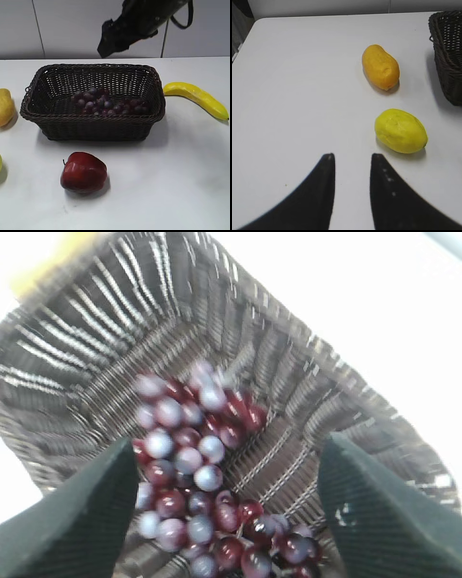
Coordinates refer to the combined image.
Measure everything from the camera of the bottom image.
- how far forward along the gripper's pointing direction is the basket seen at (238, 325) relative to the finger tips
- 16.9 cm.
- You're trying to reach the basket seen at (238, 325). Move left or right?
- Right.
